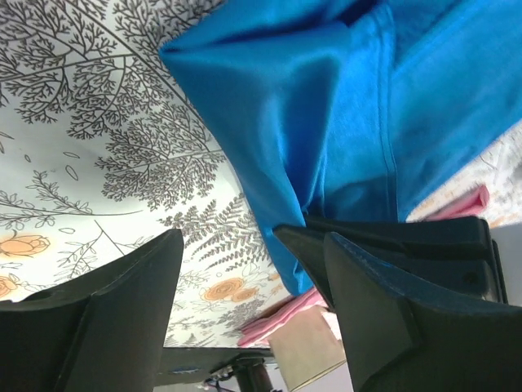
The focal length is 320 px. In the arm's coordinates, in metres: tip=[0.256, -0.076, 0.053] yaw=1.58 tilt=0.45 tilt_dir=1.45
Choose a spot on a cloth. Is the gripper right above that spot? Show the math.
Cloth: pixel (343, 108)
Going straight down, the gripper lands at: (221, 179)
Offset right in the picture ≈ 0.066 m
Offset up in the picture ≈ 0.029 m
Picture right, in the arm's axes = (cos(yaw), sin(yaw)) = (cos(1.58), sin(1.58)) = (-0.009, 1.000)
Picture up, in the arm's axes = (-sin(yaw), cos(yaw)) = (-1.000, -0.009)
Move = offset right × picture right + offset up × picture up = 0.066 × (-0.009, 1.000) + 0.029 × (-1.000, -0.009) = (-0.030, 0.066) m
Goal = tip + move = (0.256, -0.076) + (-0.030, 0.066) = (0.226, -0.010) m
Length of the move = √((-0.030)² + 0.066²) = 0.072 m
Lined up (within 0.02 m)? 0.072 ≥ 0.02, so no
